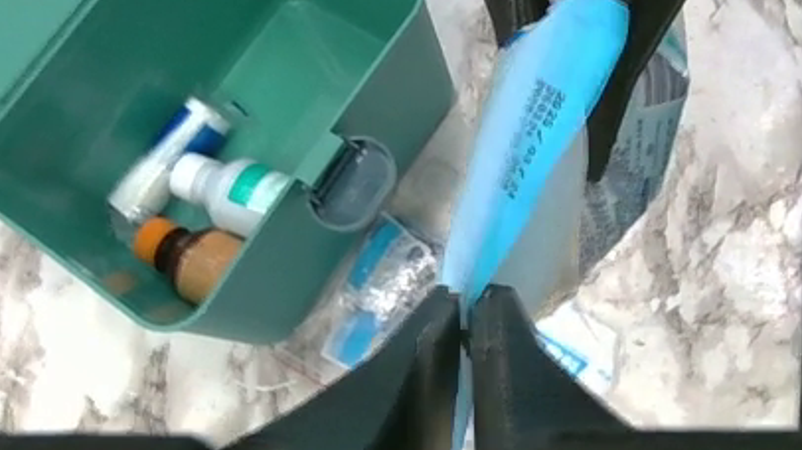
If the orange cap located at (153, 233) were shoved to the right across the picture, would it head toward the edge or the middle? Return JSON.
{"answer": "the middle"}
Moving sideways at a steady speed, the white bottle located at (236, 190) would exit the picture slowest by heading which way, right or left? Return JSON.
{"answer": "right"}
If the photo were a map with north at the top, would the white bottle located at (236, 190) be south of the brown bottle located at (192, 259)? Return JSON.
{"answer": "no"}
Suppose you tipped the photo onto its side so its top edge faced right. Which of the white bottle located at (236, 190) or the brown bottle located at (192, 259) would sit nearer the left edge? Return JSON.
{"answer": "the brown bottle"}
